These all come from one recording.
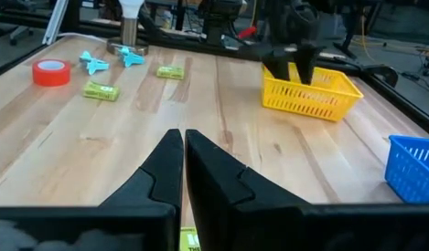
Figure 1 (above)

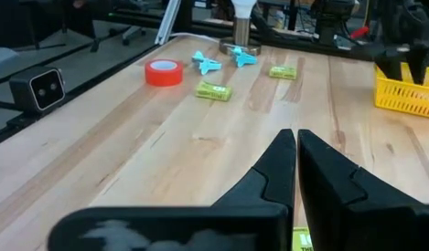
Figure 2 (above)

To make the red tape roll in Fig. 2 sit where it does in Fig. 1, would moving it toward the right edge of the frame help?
no
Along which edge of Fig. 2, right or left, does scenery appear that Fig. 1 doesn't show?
left
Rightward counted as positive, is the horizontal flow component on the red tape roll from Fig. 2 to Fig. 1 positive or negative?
negative
